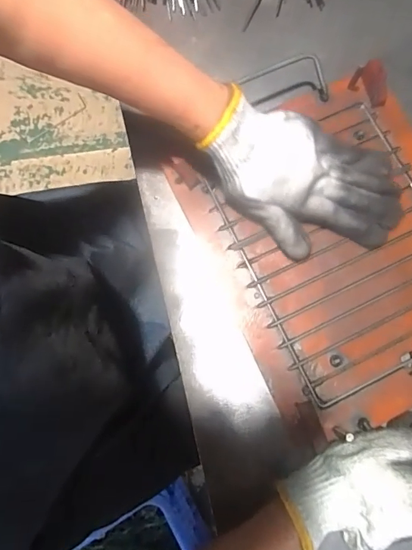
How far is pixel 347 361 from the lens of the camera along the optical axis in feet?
1.220

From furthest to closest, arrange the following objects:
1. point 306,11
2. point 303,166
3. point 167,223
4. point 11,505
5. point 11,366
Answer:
point 306,11 → point 167,223 → point 303,166 → point 11,366 → point 11,505

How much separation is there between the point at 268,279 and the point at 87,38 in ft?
0.786

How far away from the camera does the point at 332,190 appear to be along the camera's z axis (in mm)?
380

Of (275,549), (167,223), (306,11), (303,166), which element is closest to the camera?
(275,549)

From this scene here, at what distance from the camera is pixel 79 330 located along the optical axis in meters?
0.349

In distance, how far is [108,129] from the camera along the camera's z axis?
3.962ft

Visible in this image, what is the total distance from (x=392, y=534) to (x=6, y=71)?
1.407 metres

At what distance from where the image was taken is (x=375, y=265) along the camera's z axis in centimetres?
38.7

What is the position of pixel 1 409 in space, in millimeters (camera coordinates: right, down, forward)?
(-107, 70, 232)

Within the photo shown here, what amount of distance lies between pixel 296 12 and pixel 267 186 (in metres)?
0.246

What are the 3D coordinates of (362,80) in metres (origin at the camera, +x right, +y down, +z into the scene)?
(0.161, -0.200, 0.417)

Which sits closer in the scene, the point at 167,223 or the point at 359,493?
the point at 359,493

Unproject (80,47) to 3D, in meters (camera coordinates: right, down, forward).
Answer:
(-0.082, -0.150, 0.273)

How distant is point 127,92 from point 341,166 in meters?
0.202

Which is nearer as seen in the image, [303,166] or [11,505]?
[11,505]

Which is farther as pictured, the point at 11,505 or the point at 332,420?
the point at 332,420

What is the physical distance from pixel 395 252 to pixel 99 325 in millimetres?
282

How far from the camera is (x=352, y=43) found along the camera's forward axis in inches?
17.25

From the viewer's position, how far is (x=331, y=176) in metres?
0.378

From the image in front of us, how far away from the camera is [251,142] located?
1.136ft

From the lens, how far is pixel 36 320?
28.6 centimetres

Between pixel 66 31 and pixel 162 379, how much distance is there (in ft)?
1.463
